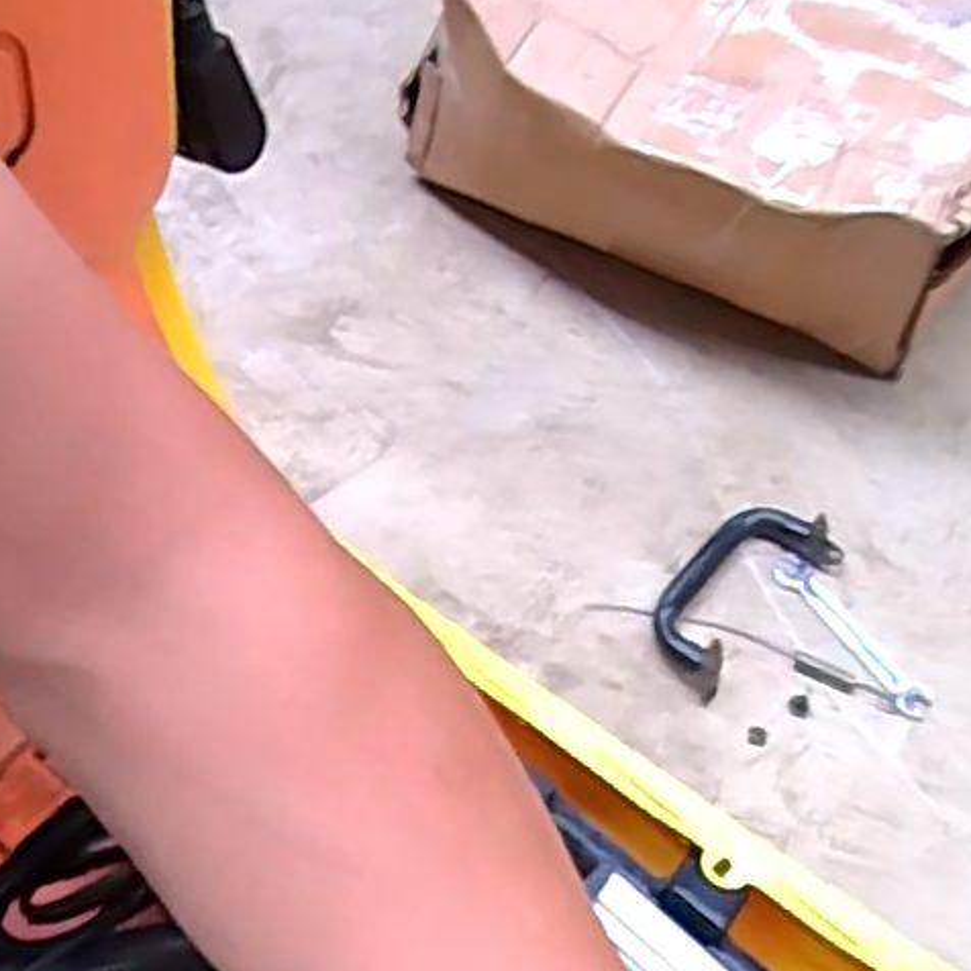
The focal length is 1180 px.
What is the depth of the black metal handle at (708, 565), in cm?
78.6
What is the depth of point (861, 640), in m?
0.775
